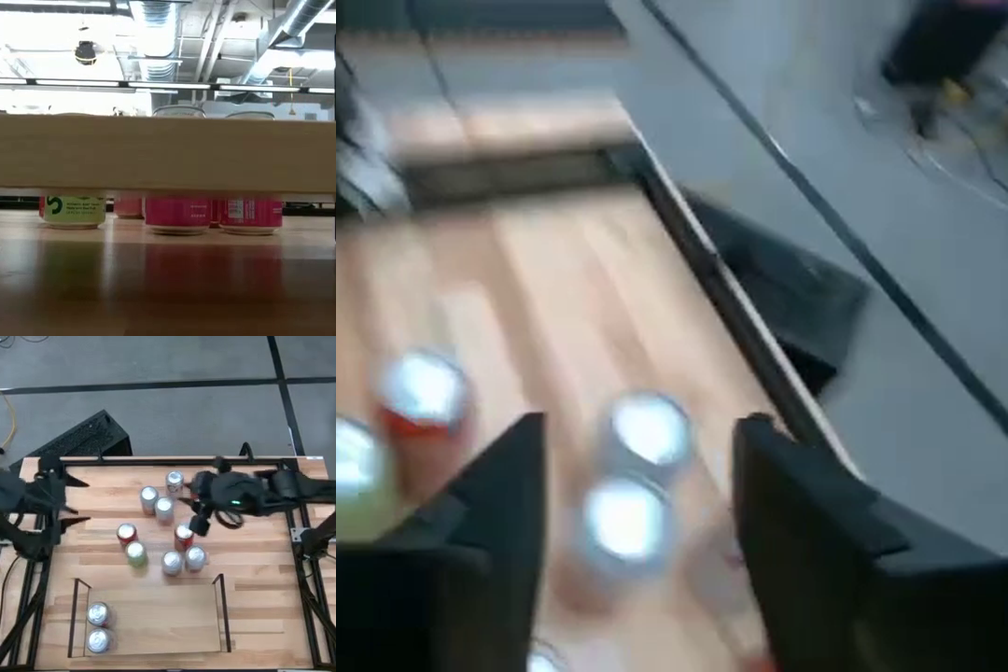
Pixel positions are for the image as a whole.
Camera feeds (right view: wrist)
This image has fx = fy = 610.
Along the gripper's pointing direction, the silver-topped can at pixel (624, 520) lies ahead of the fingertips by 0.198 metres.
